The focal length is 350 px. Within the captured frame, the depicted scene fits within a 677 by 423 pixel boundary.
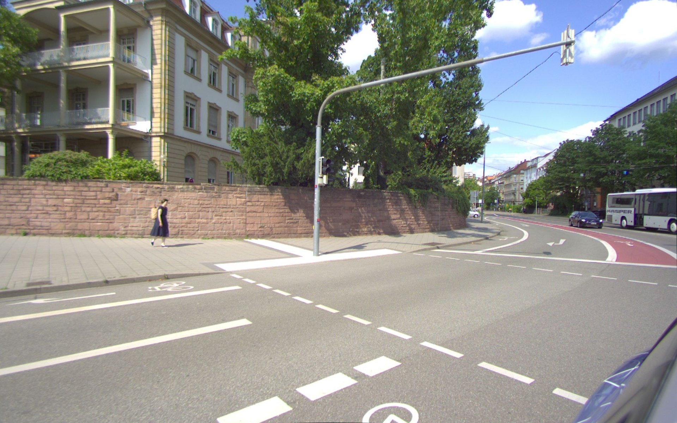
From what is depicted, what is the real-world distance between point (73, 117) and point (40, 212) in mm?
19166

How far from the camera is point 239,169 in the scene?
606 inches

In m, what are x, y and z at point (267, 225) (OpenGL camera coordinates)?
(-2.99, -0.75, -15.74)

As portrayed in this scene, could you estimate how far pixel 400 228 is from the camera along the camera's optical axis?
19.8 m

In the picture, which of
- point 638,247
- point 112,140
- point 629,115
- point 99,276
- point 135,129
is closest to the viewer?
point 99,276

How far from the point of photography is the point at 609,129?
56253mm

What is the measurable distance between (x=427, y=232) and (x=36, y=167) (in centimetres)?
1929

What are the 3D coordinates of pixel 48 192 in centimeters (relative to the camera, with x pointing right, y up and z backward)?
(-1117, 56, -1372)

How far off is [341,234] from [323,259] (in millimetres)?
6570

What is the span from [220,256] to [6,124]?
2748 cm

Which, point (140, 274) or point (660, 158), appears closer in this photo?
point (140, 274)

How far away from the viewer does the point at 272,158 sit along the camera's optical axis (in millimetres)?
14632

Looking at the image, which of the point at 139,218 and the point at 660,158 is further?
the point at 660,158

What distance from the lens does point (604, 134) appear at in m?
56.3

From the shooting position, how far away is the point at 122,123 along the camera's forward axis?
87.4ft

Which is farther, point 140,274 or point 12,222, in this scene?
point 12,222

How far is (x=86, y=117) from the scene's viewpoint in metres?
27.9

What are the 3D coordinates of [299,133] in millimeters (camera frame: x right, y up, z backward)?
(-1536, 3136, -15457)

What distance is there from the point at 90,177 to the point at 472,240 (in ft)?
57.5

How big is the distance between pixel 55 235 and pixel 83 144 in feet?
58.0

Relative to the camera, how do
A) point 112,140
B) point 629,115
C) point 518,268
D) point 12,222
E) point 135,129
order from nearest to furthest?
point 518,268, point 12,222, point 135,129, point 112,140, point 629,115

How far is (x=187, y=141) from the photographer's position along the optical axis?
28.1 metres

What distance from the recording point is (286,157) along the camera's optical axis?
15154mm
